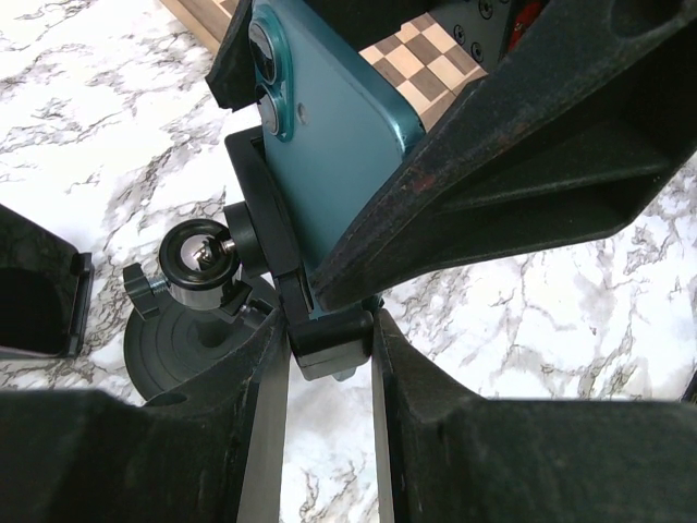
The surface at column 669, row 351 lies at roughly 0.419 metres from the camera.
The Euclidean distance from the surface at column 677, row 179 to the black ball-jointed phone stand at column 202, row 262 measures 0.578 metres.
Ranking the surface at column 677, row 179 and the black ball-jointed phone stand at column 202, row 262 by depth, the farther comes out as the surface at column 677, row 179.
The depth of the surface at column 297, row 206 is 0.134 metres.
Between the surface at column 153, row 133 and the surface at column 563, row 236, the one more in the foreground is the surface at column 563, row 236.
